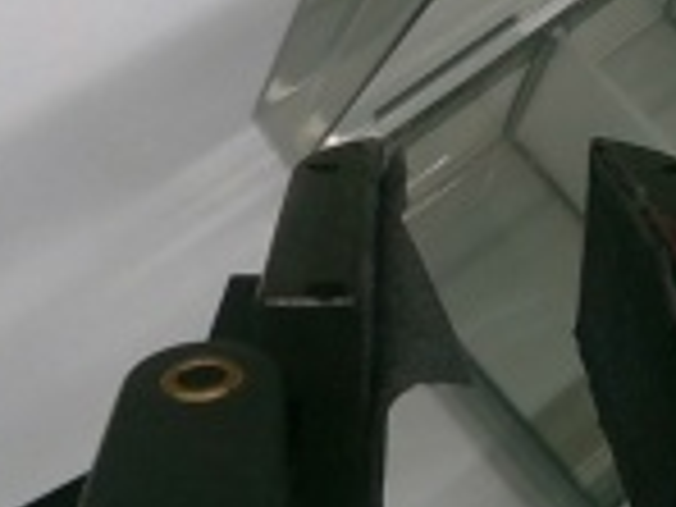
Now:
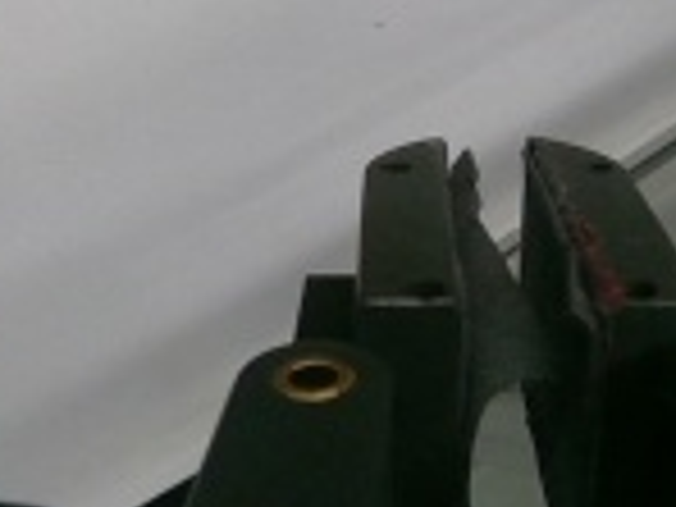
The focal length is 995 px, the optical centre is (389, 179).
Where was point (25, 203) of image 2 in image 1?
out of view
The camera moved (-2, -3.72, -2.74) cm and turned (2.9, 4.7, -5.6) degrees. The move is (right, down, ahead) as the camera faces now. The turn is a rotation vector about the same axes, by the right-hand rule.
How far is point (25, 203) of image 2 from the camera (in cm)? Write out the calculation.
Same point in image 1: out of view, so can't triangulate
Depth by eye ≈ 22.7 cm
